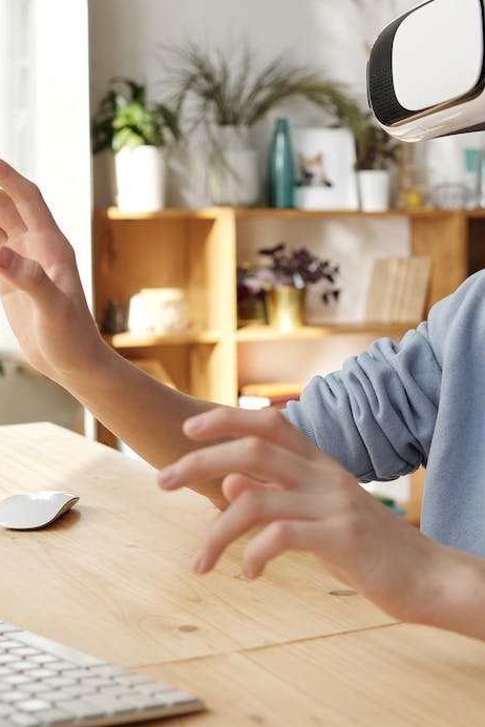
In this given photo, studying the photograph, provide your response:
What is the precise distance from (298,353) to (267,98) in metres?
0.79

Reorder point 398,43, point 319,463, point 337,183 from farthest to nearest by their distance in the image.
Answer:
point 337,183, point 398,43, point 319,463

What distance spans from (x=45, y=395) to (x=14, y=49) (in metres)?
0.94

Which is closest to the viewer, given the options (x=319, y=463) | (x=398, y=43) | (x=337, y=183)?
(x=319, y=463)

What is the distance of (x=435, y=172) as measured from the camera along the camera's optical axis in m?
4.27

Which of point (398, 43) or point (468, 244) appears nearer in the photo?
point (398, 43)

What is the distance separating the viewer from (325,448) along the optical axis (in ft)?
5.17

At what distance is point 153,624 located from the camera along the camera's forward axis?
104 centimetres

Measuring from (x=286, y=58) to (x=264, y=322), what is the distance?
32.0 inches

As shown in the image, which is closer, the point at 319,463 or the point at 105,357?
the point at 319,463

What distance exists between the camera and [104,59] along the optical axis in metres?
3.88

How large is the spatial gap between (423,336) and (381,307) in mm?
2532

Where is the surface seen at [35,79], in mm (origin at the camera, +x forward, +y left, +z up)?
(3597, 552, 758)

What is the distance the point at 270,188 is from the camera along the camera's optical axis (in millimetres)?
3995

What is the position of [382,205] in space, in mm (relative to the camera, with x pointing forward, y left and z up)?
(4000, -423, 477)

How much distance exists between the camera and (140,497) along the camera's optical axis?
1555 mm

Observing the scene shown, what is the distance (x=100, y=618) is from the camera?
1.06m

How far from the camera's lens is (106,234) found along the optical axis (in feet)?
12.8

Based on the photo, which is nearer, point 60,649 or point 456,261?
point 60,649

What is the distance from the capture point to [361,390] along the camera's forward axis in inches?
62.1

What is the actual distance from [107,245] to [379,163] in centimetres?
86

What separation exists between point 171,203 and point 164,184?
8 centimetres

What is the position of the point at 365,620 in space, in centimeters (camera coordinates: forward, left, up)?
(103, -10, -20)
